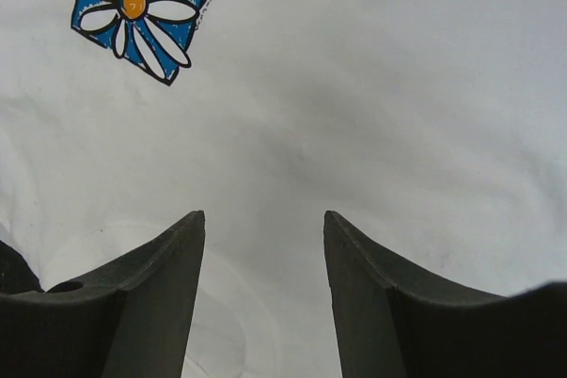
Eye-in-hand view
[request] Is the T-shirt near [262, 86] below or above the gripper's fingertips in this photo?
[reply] above
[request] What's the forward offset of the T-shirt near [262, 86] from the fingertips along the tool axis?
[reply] 8.6 cm
